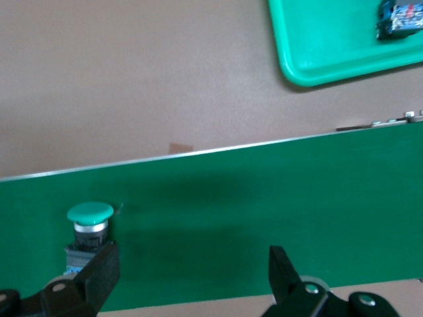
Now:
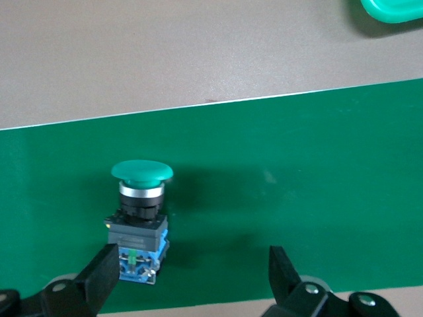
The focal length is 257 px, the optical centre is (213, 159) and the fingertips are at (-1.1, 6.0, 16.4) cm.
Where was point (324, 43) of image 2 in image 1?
[262, 98]
